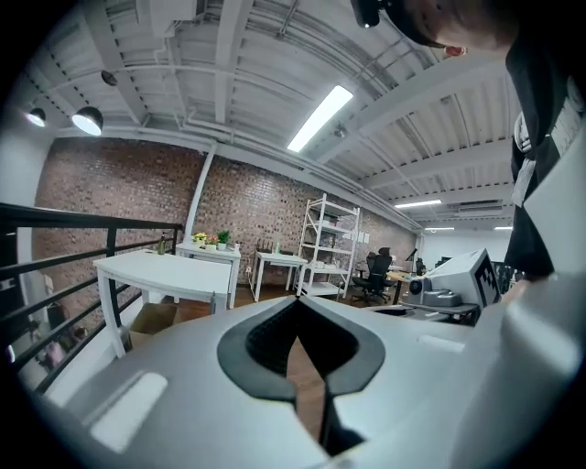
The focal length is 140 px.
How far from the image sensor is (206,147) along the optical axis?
6.514 feet

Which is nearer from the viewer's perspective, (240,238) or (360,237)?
(240,238)

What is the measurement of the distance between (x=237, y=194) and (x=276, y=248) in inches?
46.77

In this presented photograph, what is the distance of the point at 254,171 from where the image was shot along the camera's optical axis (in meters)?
2.404

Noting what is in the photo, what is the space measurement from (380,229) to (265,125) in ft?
13.958

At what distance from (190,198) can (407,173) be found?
13.071ft

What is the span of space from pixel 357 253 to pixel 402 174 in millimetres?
2273

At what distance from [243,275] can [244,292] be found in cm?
31.9

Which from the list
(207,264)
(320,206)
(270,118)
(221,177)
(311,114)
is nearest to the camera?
(207,264)

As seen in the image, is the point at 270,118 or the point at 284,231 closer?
the point at 270,118

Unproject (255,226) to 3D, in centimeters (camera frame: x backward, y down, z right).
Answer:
(-243.1, -10.3, -70.8)

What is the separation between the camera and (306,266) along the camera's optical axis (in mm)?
2463

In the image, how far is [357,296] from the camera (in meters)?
2.545

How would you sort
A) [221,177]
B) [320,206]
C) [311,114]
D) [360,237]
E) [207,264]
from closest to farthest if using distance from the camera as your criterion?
1. [207,264]
2. [311,114]
3. [221,177]
4. [320,206]
5. [360,237]

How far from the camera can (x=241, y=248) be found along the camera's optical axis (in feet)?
7.609

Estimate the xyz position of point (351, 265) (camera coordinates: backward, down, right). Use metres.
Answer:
(-2.677, 0.672, 1.161)

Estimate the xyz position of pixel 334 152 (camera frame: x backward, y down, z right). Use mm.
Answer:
(-2112, -1359, 683)

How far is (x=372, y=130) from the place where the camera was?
1.415m

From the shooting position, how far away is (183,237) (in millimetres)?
1906

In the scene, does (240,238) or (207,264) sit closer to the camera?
(207,264)

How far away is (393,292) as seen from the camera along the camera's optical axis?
332.7 cm

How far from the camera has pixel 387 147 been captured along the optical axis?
76.02 inches

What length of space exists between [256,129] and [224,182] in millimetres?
1127
